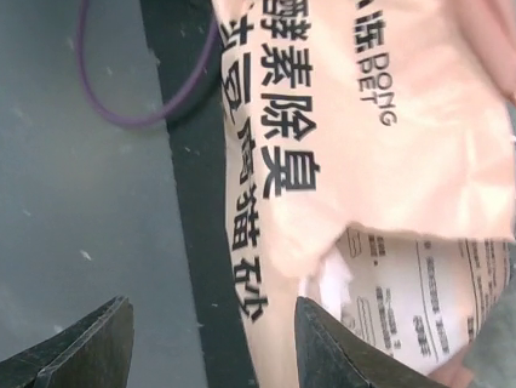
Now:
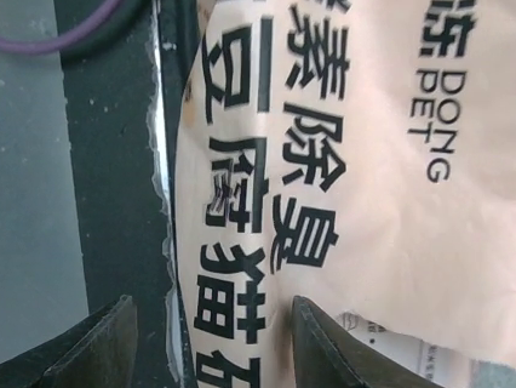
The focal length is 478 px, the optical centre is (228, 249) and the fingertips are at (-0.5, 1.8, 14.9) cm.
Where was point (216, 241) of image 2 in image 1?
[244, 191]
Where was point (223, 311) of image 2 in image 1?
[244, 229]
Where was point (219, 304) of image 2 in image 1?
[242, 227]
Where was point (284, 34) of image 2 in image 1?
[258, 58]
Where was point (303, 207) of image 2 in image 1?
[286, 151]
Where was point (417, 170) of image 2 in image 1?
[373, 121]
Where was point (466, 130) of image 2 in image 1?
[399, 89]
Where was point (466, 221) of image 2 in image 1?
[415, 145]
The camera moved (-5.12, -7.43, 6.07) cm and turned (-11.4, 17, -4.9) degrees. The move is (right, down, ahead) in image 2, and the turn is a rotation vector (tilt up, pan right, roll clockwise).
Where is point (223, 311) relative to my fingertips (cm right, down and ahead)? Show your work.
Match in image 1: (244, 229)
Lens distortion: small
With the camera's turn undone = (244, 229) rotated by (11.4, -17, 4.9) degrees = (103, 124)
Disparity in y = 124 - 311 = -187 px
Pixels from centre = 124 - 249 = -125 px
Depth = (focal length × move down - pixels from centre × move ahead) / disparity = (478 × (-7.43) - (-125) × 6.07) / (-187) = (-3551.54 - (-758.75)) / (-187) = -2792.79 / (-187) = 14.9 cm
Right of the camera = (x - centre x) × depth / focal length = (223 - 228) × 14.9 / 478 = -0.2 cm
Down from the camera = (y - centre y) × depth / focal length = (311 - 249) × 14.9 / 478 = 1.9 cm
From the fingertips = (right, down, depth) - fingertips = (-0.2, 1.9, 14.9) - (-0.5, 1.8, 14.9) = (0.3, 0.1, 0.0) cm
Is that point where the fingertips would close? yes
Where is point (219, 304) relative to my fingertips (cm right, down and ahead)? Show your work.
Match in image 1: (242, 227)
Lens distortion: small
With the camera's turn undone = (242, 227) rotated by (11.4, -17, 4.9) degrees = (101, 121)
Disparity in y = 121 - 304 = -183 px
Pixels from centre = 121 - 249 = -128 px
Depth = (focal length × move down - pixels from centre × move ahead) / disparity = (478 × (-7.43) - (-128) × 6.07) / (-183) = (-3551.54 - (-776.96)) / (-183) = -2774.58 / (-183) = 15.2 cm
Right of the camera = (x - centre x) × depth / focal length = (219 - 228) × 15.2 / 478 = -0.3 cm
Down from the camera = (y - centre y) × depth / focal length = (304 - 249) × 15.2 / 478 = 1.7 cm
From the fingertips = (right, down, depth) - fingertips = (-0.3, 1.7, 15.2) - (-0.5, 1.8, 14.9) = (0.2, -0.1, 0.3) cm
Is that point where the fingertips would close? yes
